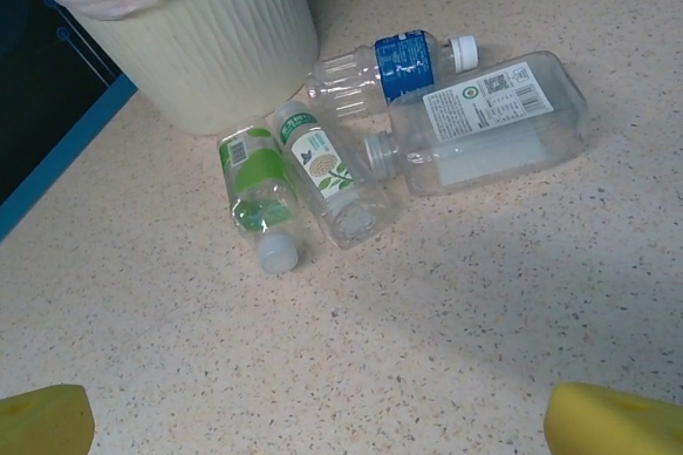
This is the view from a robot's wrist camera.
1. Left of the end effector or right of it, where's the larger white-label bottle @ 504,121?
right
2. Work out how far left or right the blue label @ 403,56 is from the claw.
right 3.2 inches
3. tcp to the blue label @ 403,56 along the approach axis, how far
~14.6 inches
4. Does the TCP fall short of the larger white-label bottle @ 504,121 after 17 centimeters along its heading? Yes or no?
yes
